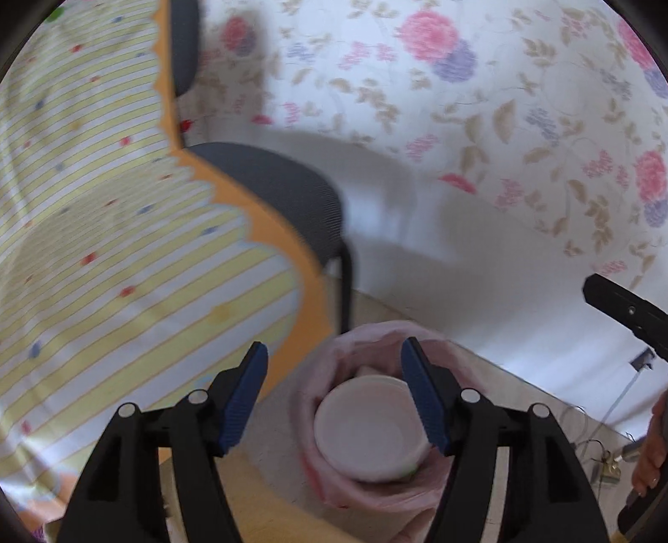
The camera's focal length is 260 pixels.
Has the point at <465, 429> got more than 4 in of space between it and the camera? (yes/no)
no
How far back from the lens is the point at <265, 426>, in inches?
I'd say 19.0 in.
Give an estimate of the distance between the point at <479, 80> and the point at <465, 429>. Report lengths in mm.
The distance is about 487 mm.
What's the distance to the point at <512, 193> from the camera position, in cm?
38.6 cm or so.
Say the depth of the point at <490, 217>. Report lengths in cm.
The depth is 44.0 cm.
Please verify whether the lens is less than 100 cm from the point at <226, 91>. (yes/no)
yes
